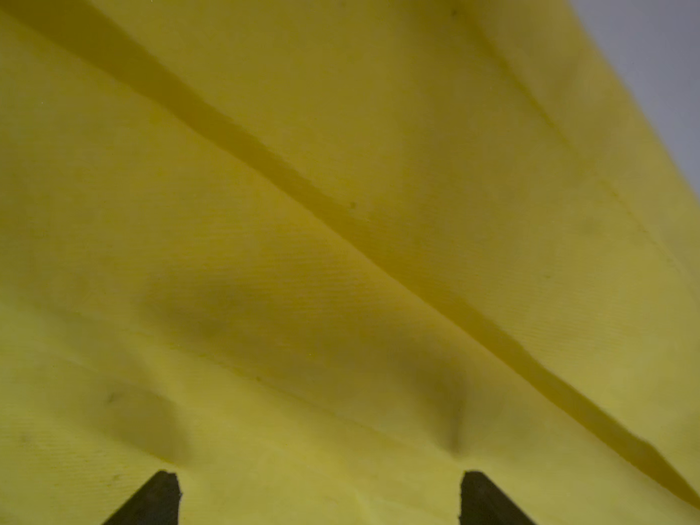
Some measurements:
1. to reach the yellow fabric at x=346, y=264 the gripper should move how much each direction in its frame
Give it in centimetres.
Approximately 0.7 cm right, 5.4 cm up and 2.6 cm forward.
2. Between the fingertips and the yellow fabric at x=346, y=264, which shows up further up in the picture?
The yellow fabric at x=346, y=264 is further up in the picture.
